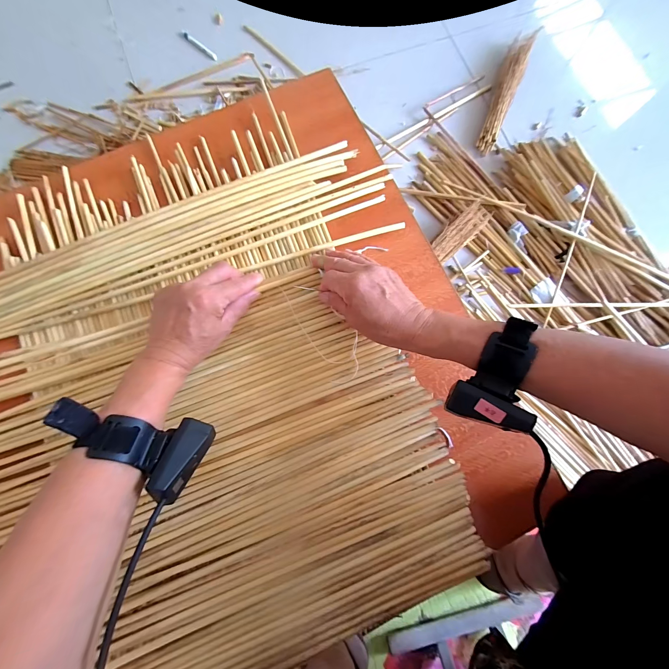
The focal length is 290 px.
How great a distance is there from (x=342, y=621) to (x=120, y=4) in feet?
4.58

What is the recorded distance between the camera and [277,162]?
1.385 feet

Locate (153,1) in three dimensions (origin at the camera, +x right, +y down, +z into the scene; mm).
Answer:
(-480, -882, 777)

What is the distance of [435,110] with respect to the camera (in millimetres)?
711

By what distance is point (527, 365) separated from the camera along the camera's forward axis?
242mm

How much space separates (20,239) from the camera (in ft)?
1.31

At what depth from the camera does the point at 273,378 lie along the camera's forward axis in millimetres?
368

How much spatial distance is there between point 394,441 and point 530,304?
1.588 feet

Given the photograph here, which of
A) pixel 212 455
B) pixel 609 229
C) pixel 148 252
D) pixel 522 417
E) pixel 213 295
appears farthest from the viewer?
pixel 609 229

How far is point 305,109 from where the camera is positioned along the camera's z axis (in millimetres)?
444

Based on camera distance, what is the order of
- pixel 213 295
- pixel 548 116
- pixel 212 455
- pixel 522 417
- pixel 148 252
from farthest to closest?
pixel 548 116 > pixel 148 252 > pixel 212 455 > pixel 213 295 > pixel 522 417

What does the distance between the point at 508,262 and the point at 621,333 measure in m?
0.28

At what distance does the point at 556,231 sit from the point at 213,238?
2.369ft

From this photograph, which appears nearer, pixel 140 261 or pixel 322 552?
pixel 322 552

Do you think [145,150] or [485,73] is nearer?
[145,150]

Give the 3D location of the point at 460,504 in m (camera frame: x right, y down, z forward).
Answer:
(0.146, 0.198, 0.340)

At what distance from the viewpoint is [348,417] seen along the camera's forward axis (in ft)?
1.17

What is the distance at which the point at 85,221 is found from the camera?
0.41 meters

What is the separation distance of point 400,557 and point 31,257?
0.60 metres

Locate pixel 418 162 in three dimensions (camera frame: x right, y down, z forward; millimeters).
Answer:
(200, -410, 697)

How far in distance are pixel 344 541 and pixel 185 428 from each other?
0.22 meters

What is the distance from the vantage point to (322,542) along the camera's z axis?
0.34 metres

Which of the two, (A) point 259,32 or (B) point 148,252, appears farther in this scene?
(A) point 259,32
